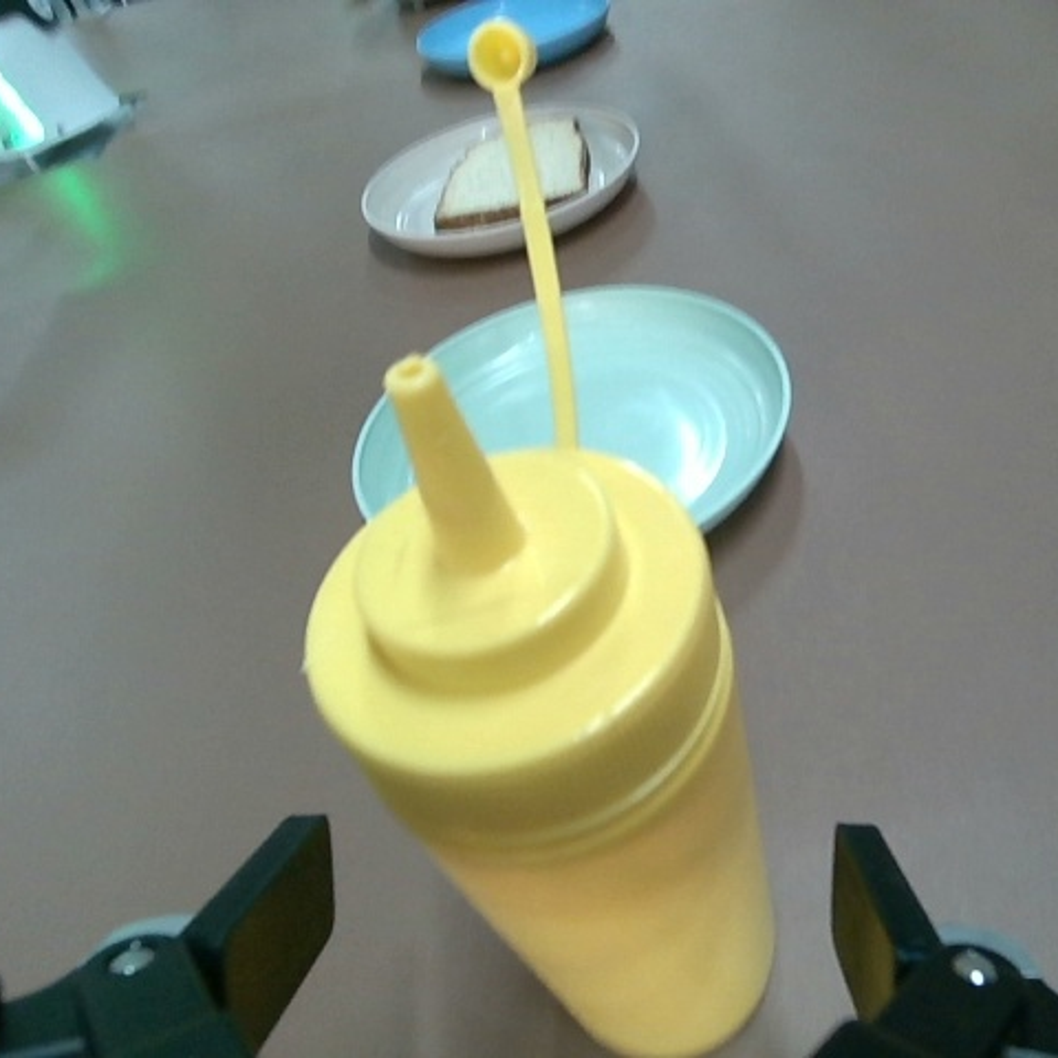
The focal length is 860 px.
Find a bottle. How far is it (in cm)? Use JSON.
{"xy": [543, 761], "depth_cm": 10.8}
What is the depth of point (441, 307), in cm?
52.5
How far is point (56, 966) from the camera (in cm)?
27.1
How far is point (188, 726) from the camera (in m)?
0.330
